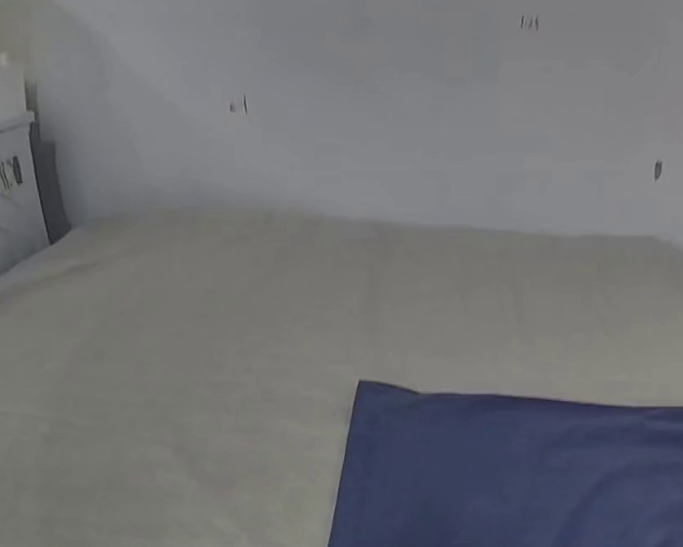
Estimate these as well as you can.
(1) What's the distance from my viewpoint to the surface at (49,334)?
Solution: 24.4 in
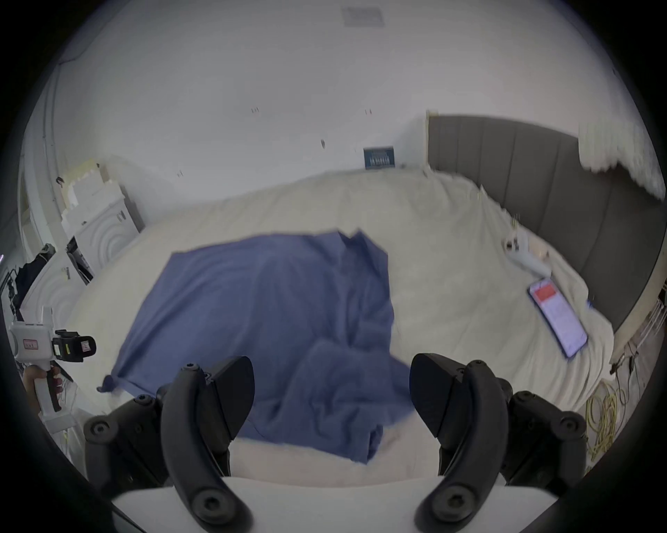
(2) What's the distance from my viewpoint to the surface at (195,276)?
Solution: 16.9 in
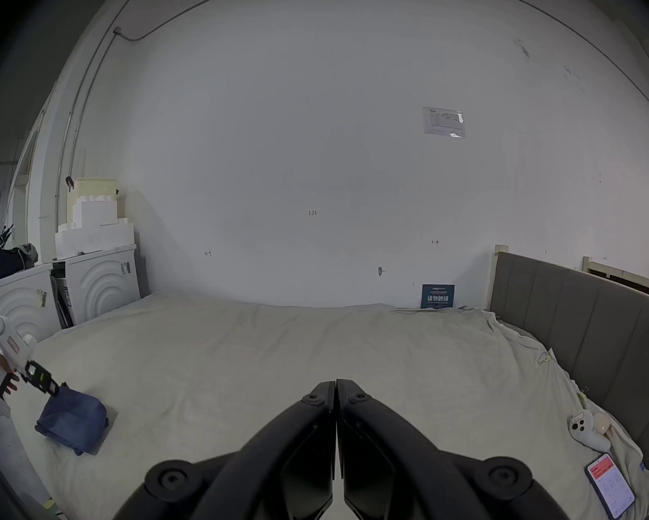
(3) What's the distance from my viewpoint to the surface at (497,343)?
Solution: 24.1 in
